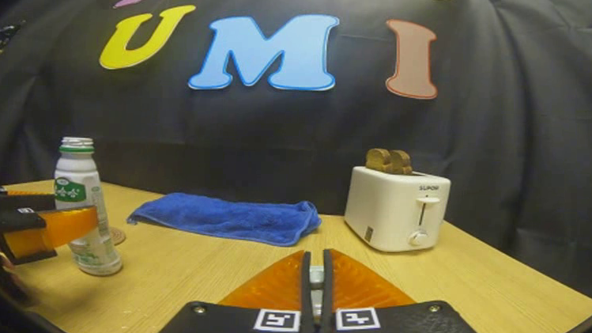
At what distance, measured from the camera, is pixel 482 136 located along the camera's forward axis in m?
0.51

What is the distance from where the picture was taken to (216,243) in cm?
38.1

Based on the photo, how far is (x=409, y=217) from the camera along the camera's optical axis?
364 mm

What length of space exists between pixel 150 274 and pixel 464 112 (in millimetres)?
803

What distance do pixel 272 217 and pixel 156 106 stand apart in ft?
1.74

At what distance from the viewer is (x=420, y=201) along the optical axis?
0.36 meters

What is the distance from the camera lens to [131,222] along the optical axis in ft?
1.24

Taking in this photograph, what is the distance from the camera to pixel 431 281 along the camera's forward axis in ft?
0.88

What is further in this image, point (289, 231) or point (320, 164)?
point (320, 164)

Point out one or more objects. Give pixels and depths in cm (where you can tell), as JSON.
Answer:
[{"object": "teapot lid", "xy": [314, 278], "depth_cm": 10.5}, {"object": "bottle", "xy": [76, 174]}]

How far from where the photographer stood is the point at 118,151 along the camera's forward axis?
622mm

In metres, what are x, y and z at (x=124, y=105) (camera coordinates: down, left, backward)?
(-0.234, 0.565, -0.599)

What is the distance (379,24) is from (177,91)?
0.63 meters

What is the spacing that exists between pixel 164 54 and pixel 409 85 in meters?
0.75

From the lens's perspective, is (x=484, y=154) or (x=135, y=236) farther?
(x=484, y=154)

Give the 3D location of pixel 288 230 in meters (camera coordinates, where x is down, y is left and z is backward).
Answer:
(0.139, 0.015, -0.448)

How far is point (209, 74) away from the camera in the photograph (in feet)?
1.92

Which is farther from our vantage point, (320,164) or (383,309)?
(320,164)
